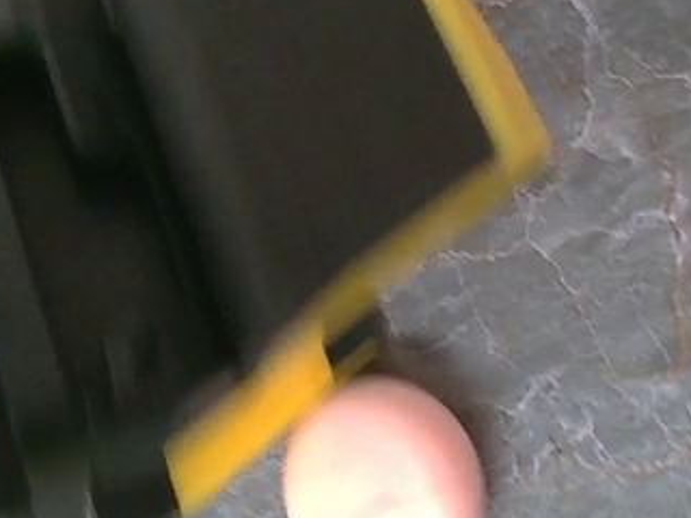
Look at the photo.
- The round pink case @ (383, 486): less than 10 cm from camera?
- no
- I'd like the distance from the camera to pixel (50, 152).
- 8.3 cm
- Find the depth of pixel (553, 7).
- 18.1 cm
